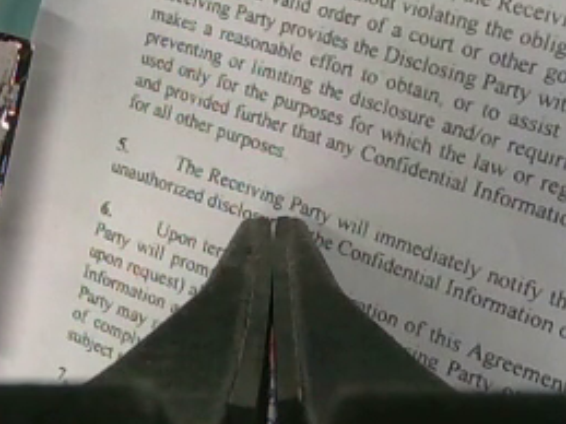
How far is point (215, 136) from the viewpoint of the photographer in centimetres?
15.8

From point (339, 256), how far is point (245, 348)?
6.2 centimetres

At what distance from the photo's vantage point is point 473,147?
0.461 ft

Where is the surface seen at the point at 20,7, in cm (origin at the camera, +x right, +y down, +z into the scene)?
(-5.4, -4.2, 17.2)

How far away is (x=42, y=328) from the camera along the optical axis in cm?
17.5

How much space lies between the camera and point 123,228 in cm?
16.6

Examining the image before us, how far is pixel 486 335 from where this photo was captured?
0.142m

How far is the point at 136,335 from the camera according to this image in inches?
6.56

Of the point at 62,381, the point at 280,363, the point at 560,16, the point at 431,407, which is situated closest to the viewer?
the point at 431,407

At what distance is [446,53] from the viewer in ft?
0.461

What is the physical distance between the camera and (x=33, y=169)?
0.174 metres

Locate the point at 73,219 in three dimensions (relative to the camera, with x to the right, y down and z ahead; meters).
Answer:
(-0.041, 0.001, 0.170)

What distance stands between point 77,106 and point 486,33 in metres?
0.080

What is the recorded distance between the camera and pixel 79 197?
0.557ft

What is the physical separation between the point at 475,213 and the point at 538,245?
1.1cm

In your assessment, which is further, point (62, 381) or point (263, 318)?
point (62, 381)

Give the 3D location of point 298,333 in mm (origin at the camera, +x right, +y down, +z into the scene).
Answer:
(2, 13, 94)

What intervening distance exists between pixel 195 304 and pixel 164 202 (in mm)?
62

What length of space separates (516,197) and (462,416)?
110 mm

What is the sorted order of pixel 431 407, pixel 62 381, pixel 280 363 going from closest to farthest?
1. pixel 431 407
2. pixel 280 363
3. pixel 62 381

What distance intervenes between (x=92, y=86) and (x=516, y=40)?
0.266ft
